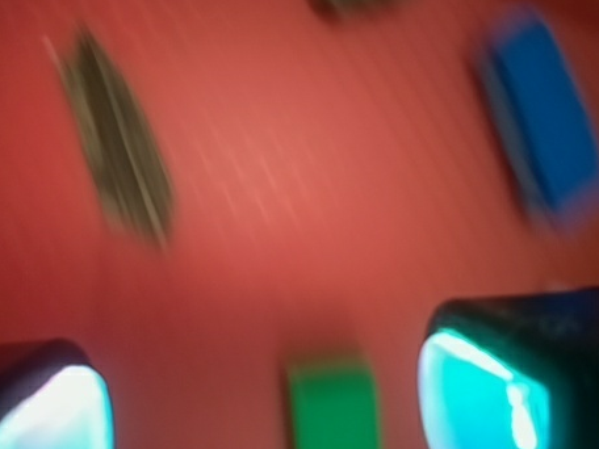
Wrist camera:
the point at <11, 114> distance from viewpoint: 130 millimeters
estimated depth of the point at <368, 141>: 156 millimeters
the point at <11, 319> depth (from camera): 130 millimeters
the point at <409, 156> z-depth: 159 millimeters
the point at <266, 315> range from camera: 149 millimeters
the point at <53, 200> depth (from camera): 133 millimeters
